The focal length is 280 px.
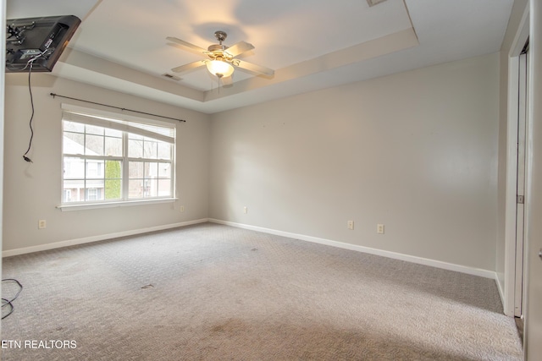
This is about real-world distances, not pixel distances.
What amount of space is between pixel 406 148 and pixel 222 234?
3119 mm

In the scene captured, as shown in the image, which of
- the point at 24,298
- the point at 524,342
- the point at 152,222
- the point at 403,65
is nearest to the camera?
the point at 524,342

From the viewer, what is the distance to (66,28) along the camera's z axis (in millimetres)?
1671

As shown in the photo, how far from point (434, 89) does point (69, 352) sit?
4161 mm

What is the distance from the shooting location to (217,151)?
18.9 feet

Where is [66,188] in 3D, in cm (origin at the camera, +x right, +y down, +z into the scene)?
(-291, 12, 397)

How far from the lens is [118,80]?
390 cm

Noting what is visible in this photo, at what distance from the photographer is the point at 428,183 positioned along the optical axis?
11.0 feet

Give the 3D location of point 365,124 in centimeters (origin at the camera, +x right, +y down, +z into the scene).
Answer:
(129, -76, 381)

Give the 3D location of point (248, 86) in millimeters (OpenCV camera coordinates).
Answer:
(-344, -1442, 4277)

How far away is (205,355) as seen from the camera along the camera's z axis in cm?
176

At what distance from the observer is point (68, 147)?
13.1ft

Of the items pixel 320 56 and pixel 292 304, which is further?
pixel 320 56

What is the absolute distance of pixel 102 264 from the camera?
3.23 metres

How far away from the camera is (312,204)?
4348 millimetres

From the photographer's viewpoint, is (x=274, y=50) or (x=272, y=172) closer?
(x=274, y=50)

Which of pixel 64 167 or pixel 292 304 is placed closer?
pixel 292 304

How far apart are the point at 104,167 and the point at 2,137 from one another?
4.15 metres

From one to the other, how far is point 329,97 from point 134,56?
2700mm

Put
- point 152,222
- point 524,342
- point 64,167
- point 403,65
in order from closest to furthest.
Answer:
point 524,342 → point 403,65 → point 64,167 → point 152,222

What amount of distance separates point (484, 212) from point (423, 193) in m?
0.62

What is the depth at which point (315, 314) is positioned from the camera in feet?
7.29

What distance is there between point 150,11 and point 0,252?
2623 mm
